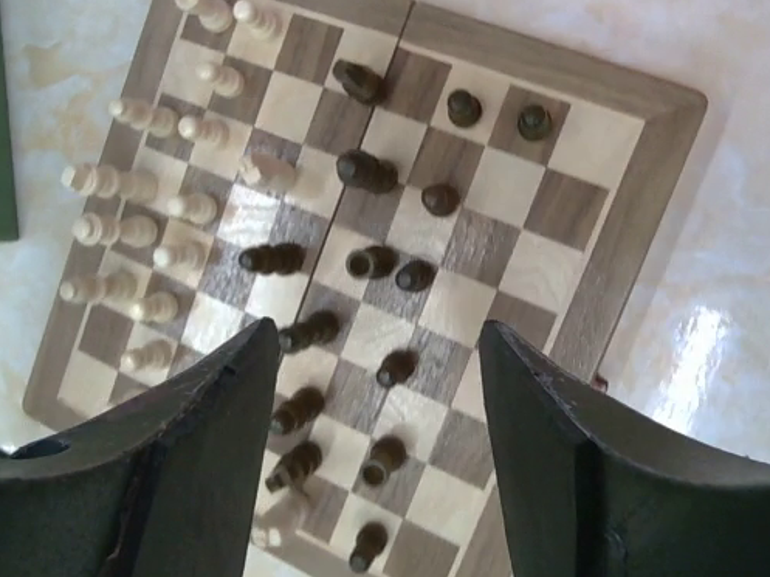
end effector lateral offset to the board located at x=541, y=65 (centimetres; use signs: + is right) ... 7
